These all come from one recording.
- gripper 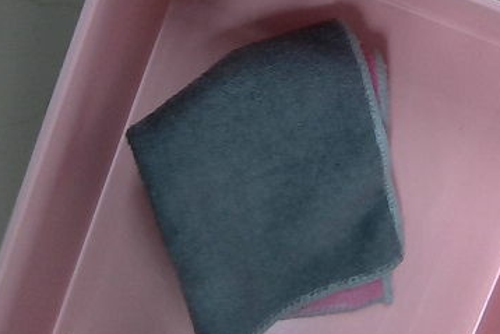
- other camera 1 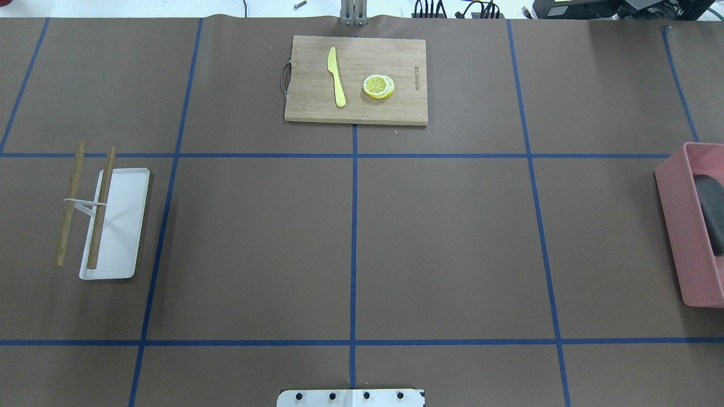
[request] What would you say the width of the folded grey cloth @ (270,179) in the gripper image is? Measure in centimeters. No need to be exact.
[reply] 12 cm
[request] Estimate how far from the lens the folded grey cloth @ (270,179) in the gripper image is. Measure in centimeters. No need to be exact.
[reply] 33 cm
